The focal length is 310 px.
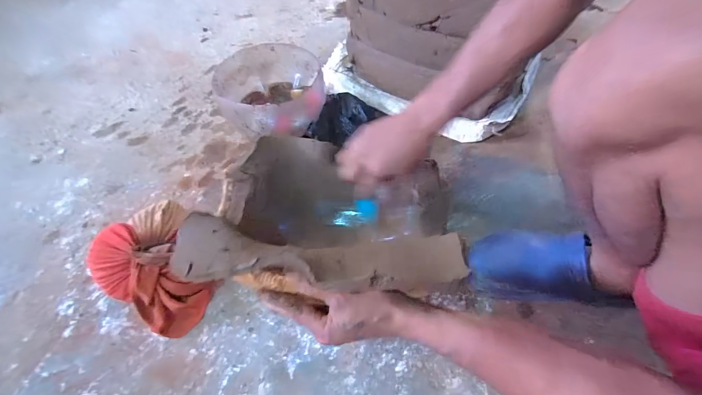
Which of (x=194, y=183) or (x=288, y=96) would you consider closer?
(x=194, y=183)

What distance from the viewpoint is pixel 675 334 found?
34.3 cm

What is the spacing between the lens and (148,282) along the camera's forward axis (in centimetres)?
48.1

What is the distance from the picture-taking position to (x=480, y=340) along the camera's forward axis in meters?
0.287

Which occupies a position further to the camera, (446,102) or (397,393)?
(397,393)

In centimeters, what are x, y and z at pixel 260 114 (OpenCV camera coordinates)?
(-18.7, -17.1, 63.6)

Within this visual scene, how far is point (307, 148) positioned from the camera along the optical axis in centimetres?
55.2

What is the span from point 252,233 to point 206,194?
22.7 cm

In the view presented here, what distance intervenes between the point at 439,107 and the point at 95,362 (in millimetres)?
637

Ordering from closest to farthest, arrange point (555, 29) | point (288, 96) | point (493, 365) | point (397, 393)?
point (493, 365)
point (555, 29)
point (397, 393)
point (288, 96)

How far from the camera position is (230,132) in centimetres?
75.1

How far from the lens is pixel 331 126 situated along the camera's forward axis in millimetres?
685

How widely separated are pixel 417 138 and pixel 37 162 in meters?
0.888

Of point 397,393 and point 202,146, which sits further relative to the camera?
point 202,146

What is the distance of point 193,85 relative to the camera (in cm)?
87.0

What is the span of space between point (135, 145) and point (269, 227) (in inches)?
19.11

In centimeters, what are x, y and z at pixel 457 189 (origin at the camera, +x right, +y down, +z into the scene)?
(22.2, -1.8, 64.2)

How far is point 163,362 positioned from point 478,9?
0.783 meters

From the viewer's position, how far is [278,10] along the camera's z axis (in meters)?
1.128

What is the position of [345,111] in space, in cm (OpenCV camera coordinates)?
(-1.4, -20.2, 72.2)

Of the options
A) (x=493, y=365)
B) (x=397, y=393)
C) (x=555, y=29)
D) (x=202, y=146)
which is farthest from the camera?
(x=202, y=146)

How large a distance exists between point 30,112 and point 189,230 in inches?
34.15

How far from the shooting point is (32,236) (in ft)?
1.986
